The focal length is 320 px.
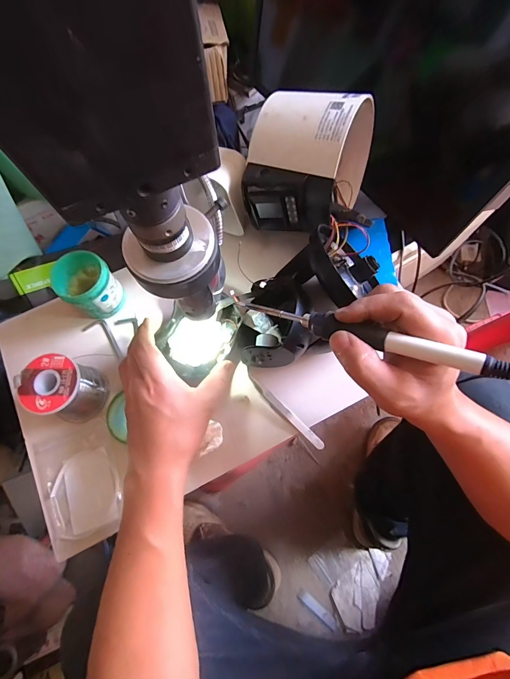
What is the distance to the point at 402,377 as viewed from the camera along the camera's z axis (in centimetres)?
22.2

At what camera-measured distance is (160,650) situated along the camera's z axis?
0.253m

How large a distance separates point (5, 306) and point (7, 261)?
1.315 ft

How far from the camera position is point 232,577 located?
52.9 cm

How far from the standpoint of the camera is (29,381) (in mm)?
326

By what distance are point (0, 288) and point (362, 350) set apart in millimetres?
1034

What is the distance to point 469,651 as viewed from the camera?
36.1cm

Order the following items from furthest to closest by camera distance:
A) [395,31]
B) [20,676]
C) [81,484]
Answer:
[395,31] > [20,676] > [81,484]

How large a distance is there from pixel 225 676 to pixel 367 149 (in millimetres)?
608

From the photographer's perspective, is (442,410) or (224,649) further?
(224,649)

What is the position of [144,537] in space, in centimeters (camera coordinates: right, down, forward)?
(-9.2, 16.5, 26.7)

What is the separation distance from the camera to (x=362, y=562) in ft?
2.308

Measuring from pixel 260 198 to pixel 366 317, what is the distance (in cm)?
21.4

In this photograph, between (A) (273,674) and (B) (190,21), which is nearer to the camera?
(B) (190,21)

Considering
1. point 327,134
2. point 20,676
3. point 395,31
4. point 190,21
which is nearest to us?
point 190,21

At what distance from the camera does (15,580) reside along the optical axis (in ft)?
1.753

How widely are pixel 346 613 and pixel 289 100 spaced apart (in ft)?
2.974

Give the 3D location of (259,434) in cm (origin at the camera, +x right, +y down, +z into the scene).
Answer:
(0.5, 11.0, 37.0)

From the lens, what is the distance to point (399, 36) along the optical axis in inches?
44.13

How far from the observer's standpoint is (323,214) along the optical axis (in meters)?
0.356

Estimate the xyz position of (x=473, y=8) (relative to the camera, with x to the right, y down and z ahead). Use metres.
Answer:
(0.685, -1.040, 1.005)

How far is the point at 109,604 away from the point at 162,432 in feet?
0.456

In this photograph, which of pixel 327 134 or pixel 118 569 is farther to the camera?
pixel 327 134
